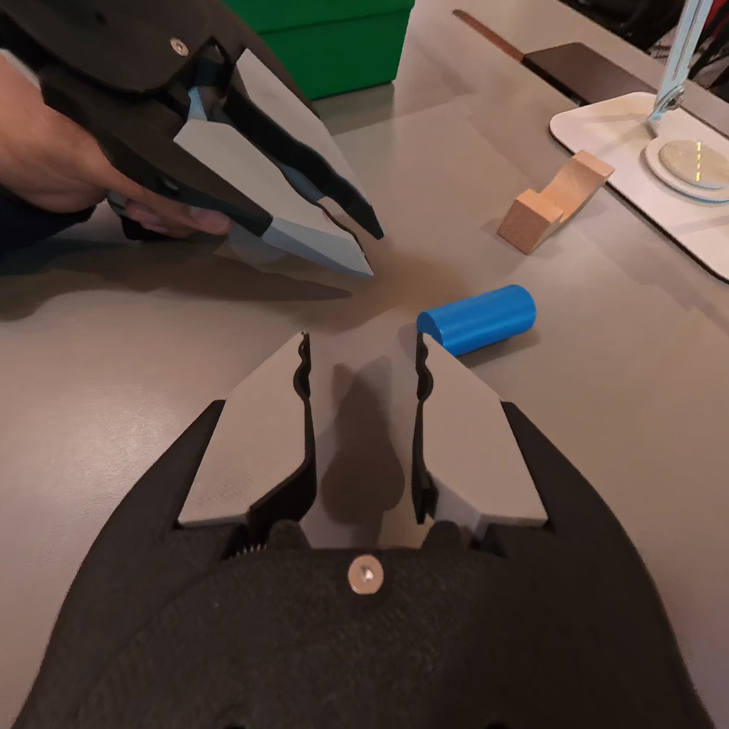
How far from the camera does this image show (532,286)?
0.213m

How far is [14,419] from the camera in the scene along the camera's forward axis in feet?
0.491

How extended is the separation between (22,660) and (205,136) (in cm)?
21.1

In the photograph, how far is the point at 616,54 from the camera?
0.374 m

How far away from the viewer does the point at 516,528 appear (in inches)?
2.40

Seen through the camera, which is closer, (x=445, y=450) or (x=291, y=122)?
(x=445, y=450)

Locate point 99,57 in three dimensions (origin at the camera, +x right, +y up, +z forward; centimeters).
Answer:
(-8.3, 9.7, 9.6)

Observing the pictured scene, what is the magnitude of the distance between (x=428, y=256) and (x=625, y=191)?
0.193 metres

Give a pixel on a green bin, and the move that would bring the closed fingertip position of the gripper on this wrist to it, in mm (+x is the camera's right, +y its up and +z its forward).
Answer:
(335, 47), offset (-24, 245, 98)

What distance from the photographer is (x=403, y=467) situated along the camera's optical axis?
0.512 ft

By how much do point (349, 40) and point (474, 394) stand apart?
12.64 inches

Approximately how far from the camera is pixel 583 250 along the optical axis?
231mm

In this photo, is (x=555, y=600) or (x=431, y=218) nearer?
(x=555, y=600)

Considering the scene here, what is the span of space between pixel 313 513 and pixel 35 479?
128 millimetres

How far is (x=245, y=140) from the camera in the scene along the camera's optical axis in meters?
0.127

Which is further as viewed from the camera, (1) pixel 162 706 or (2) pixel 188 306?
(2) pixel 188 306

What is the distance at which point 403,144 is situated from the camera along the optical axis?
266 mm

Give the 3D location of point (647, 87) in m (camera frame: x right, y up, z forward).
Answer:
(0.319, 0.311, 0.344)
